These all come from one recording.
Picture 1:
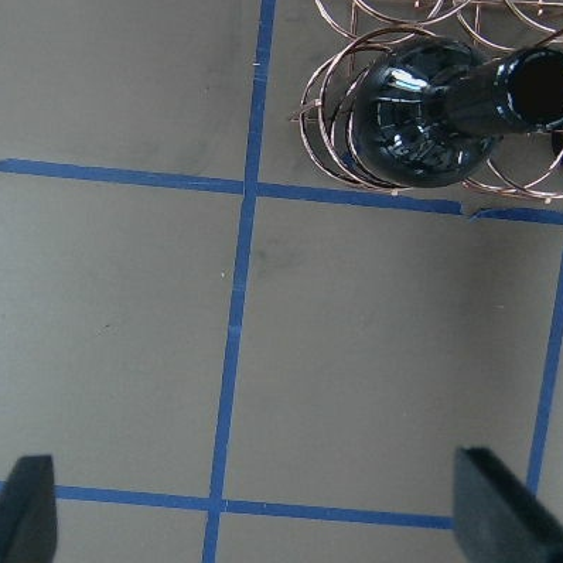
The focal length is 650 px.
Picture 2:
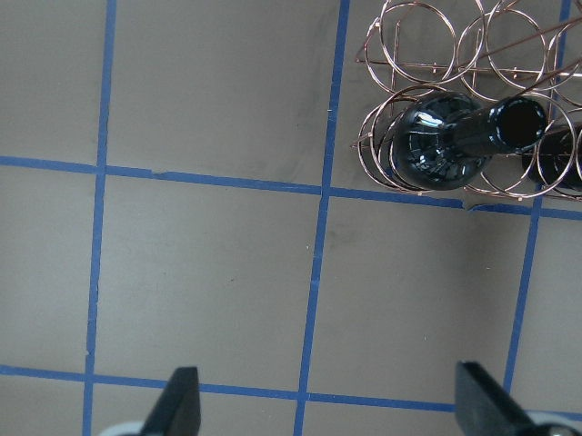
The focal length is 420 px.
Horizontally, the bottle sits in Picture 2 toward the right.
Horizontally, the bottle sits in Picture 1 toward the right.
